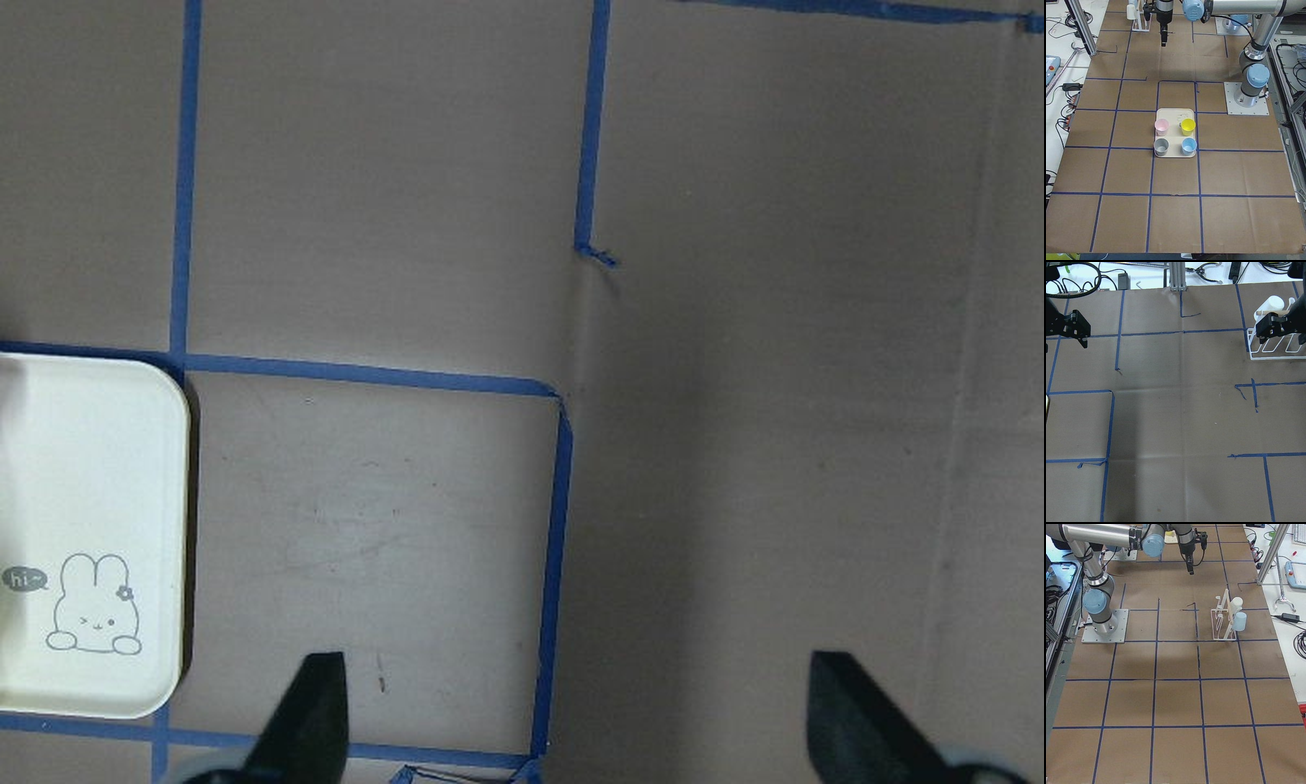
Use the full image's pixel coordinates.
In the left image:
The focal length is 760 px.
Operator: How far is the tray at (90, 491) in front of your fingers, counting only the gripper's forward direction (cm)?
Robot: 30.2
Operator: Operator question: is the tray at (90, 491) on the right of the gripper? True or false?
Robot: False
